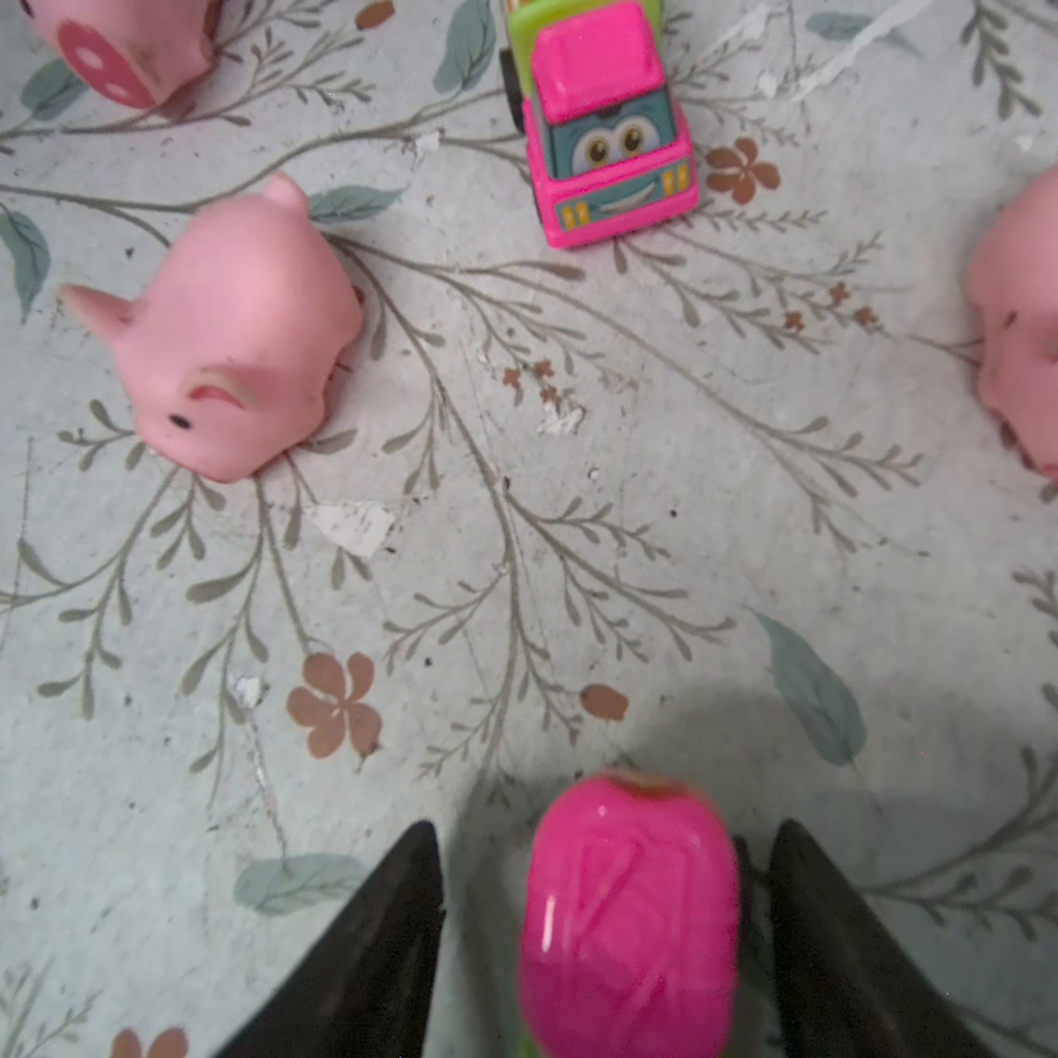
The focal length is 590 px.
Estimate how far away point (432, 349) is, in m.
0.118
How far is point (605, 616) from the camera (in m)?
0.106
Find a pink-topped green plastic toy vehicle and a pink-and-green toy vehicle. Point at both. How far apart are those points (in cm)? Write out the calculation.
Pink-topped green plastic toy vehicle: at (633, 901), depth ≈ 7.4 cm
Pink-and-green toy vehicle: at (598, 115), depth ≈ 9.6 cm
Difference across the image ≈ 10.6 cm
Depth difference = 9.6 − 7.4 = 2.2 cm
Straight-line distance = √(difference across the image² + depth difference²) = √(10.6² + 2.2²) = 10.8 cm
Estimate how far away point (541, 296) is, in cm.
11.8
